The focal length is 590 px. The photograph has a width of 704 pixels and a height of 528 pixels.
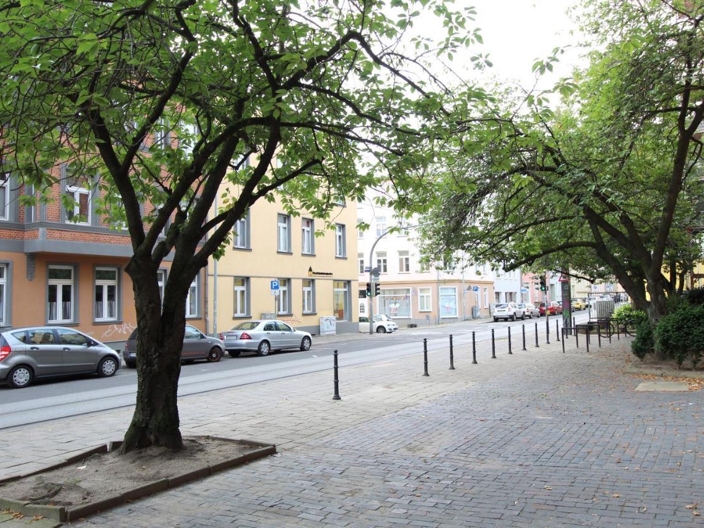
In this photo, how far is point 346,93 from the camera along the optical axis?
8.68 meters

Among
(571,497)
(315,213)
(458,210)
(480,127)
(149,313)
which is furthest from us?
(458,210)

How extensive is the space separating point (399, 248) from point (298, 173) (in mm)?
48470

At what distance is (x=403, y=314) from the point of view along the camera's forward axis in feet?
185

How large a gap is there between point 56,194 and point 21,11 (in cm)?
1707

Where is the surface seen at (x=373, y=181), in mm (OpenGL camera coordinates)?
(343, 1307, -9315)

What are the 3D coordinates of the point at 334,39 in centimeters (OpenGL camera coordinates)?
(-22, 274, -723)

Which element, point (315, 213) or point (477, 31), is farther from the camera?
point (315, 213)

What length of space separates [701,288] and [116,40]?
1022 inches

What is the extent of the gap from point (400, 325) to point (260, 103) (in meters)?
45.3

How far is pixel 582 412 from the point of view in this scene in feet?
30.1

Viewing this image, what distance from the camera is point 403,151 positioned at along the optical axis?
805 centimetres

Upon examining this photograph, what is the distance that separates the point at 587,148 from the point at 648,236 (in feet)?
16.9

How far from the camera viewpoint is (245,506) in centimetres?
527

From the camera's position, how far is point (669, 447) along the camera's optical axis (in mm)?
6758

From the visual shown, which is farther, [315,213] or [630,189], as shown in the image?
[630,189]

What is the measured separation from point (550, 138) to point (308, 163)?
8.30 meters

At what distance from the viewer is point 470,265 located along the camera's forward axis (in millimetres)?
18023

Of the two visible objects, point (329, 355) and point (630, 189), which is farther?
point (329, 355)

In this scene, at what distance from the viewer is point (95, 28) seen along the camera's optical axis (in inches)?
249

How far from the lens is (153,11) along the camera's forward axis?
715 centimetres

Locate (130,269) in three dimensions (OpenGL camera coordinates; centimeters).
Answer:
(-259, -6, -696)

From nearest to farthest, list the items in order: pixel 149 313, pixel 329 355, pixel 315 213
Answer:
pixel 149 313 → pixel 315 213 → pixel 329 355
